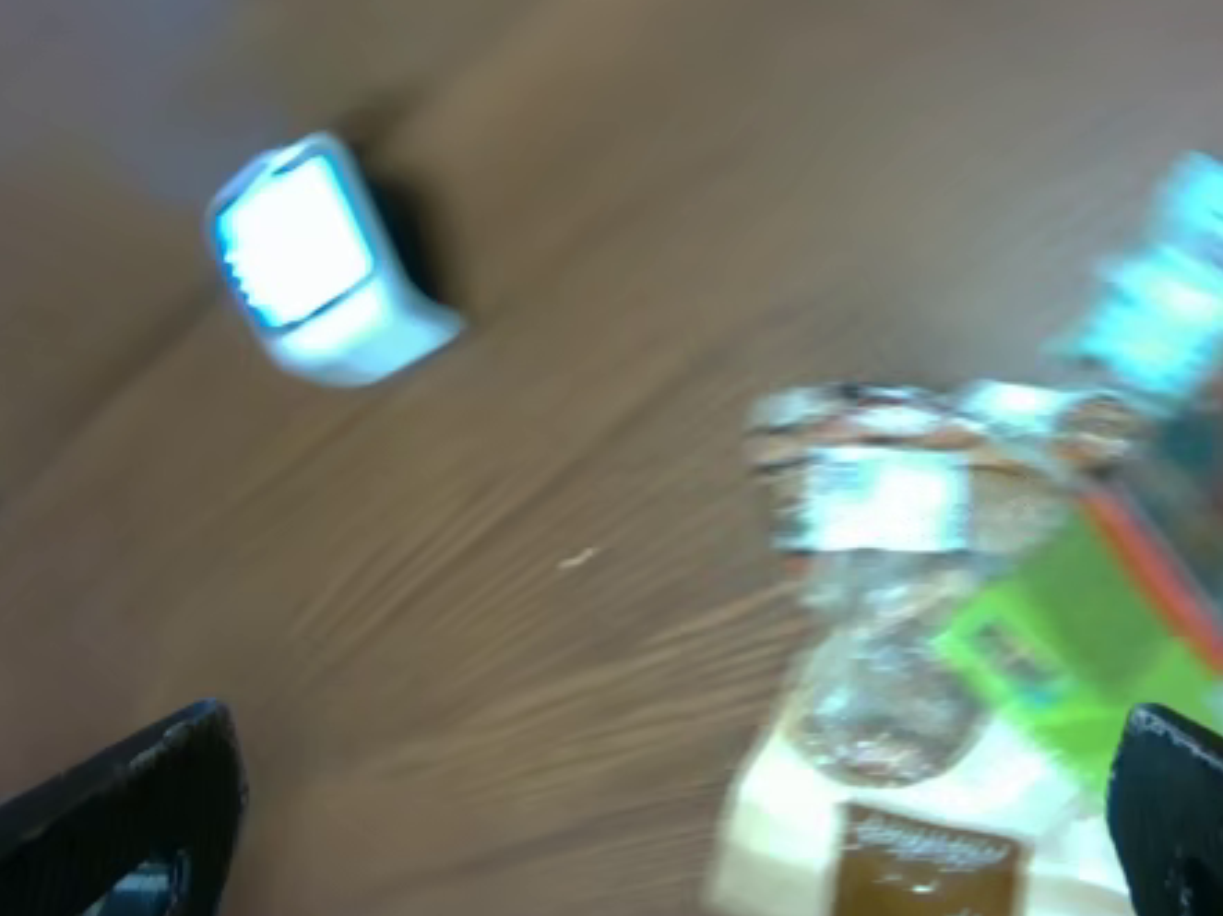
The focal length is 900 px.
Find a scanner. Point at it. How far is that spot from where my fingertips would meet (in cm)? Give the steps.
Where the fingertips would meet: at (670, 752), depth ≈ 9.5 cm
Scanner: at (322, 258), depth ≈ 51.3 cm
Ahead = object depth − fingertip depth = 51.3 − 9.5 = 41.8 cm
Right of the fingertips ≈ -20.1 cm
Down from the fingertips ≈ -12.9 cm
Distance = √(ahead² + right² + down²) = √(41.8² + (-20.1)² + (-12.9)²) = 48.1 cm
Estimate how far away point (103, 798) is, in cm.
7.3
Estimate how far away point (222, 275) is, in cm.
70.5
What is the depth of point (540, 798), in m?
0.488
